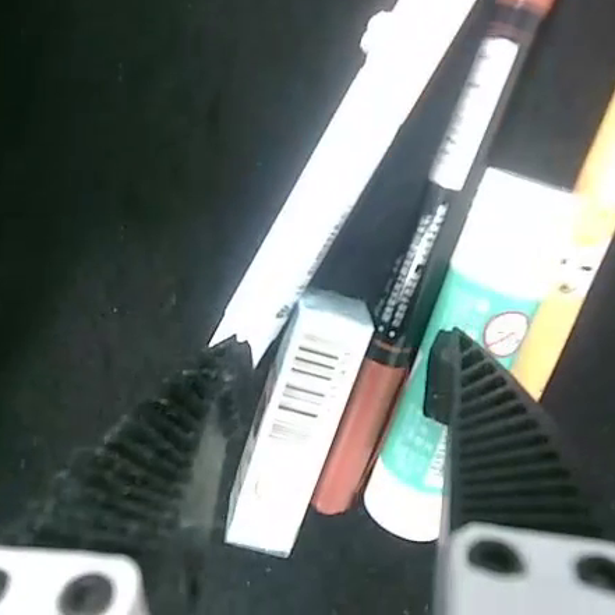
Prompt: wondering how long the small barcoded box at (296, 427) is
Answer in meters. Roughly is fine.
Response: 0.06m

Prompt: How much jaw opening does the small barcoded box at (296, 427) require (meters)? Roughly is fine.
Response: 0.02m

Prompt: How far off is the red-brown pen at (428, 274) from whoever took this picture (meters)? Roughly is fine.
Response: 0.14m

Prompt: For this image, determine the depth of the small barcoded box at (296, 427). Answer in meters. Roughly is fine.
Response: 0.14m

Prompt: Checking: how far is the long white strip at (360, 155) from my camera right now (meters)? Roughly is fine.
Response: 0.13m

